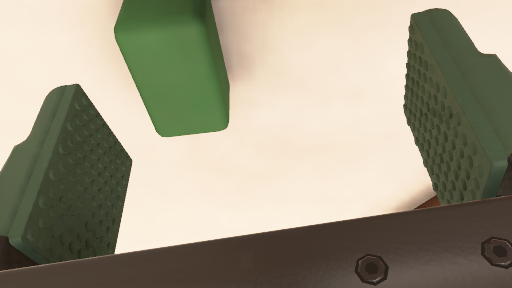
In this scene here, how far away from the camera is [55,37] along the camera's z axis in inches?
8.59

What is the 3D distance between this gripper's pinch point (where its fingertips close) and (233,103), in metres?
0.128

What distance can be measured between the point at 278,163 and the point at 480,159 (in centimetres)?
22.4

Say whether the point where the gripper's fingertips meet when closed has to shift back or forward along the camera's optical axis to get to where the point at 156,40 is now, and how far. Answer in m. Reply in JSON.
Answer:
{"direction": "forward", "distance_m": 0.045}

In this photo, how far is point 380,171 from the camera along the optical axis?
1.031ft

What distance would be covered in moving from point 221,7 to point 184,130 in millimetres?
65

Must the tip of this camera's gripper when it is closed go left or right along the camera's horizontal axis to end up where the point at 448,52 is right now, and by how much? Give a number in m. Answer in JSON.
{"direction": "right", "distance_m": 0.047}

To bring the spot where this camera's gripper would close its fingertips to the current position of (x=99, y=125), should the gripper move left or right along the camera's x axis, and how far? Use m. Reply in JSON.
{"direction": "left", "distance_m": 0.047}

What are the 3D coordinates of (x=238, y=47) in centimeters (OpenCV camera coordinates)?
(-1.0, -5.3, 22.7)

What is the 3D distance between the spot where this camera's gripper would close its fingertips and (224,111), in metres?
0.082

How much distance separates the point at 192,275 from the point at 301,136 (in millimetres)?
221

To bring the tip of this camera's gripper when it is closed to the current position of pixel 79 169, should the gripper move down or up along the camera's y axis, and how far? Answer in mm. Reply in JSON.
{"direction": "down", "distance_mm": 21}

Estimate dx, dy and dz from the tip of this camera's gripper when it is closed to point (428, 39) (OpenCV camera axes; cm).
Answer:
(4.4, -1.1, -2.9)

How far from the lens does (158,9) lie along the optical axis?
17.7 cm

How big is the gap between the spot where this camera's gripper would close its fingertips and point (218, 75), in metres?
0.071

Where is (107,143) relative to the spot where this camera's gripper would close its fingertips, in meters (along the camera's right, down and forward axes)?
(-0.045, 0.014, 0.002)

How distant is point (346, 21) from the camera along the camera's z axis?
218 mm

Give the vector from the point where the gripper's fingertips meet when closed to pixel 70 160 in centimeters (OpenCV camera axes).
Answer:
(-4.8, 1.9, -2.0)

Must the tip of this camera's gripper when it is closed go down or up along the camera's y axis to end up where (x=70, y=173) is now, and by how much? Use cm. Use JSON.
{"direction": "down", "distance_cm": 2.2}

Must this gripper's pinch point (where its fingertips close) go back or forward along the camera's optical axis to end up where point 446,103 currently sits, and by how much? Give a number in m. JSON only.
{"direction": "back", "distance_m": 0.036}
